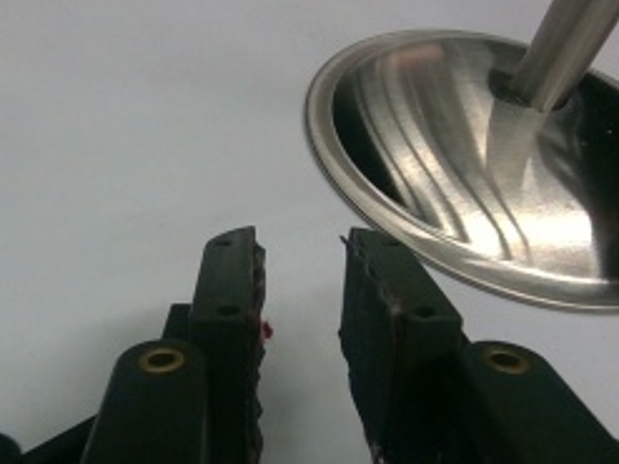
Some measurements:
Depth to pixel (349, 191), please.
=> 6.6 inches
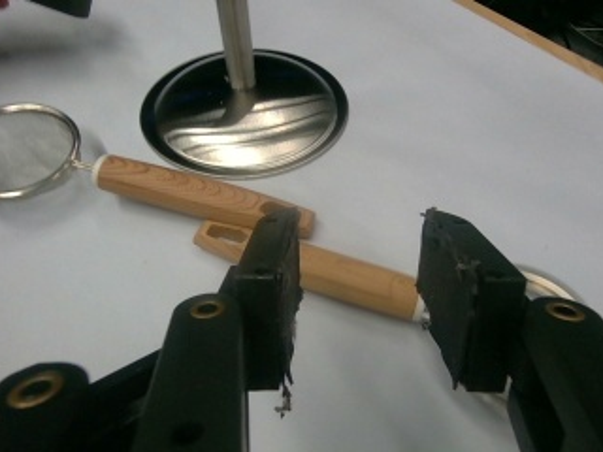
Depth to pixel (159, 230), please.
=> 9.3 inches
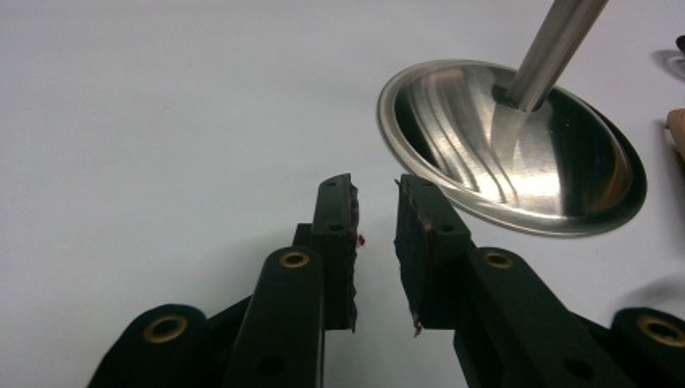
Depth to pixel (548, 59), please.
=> 6.3 inches
